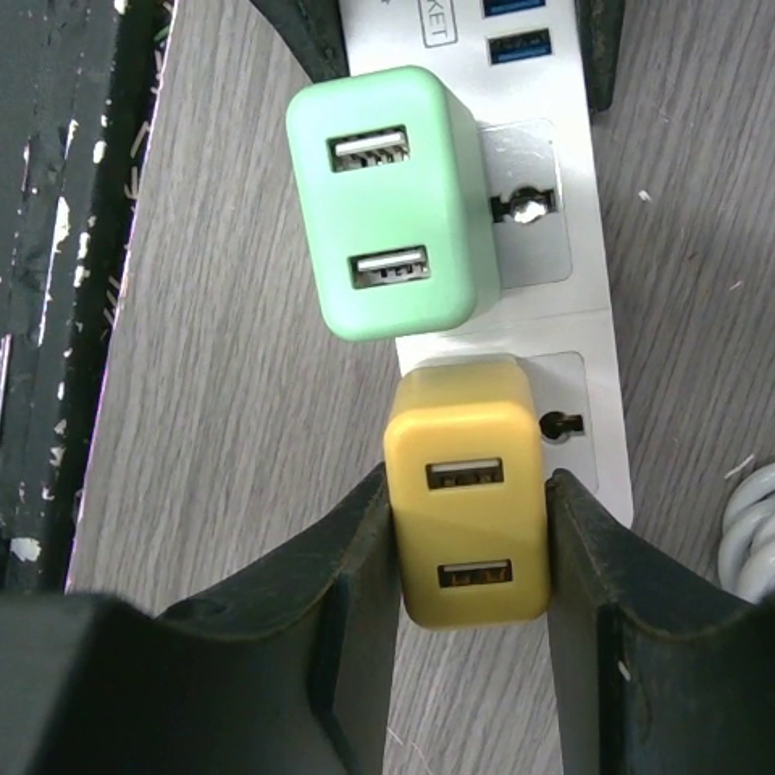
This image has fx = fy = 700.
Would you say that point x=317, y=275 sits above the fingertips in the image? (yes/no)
Yes.
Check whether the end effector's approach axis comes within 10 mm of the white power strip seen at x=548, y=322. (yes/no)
No.
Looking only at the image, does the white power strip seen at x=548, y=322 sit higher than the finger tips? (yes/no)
Yes.
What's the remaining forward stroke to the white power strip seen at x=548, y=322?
Roughly 27 mm.
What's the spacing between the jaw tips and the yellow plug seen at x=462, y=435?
Roughly 40 mm.
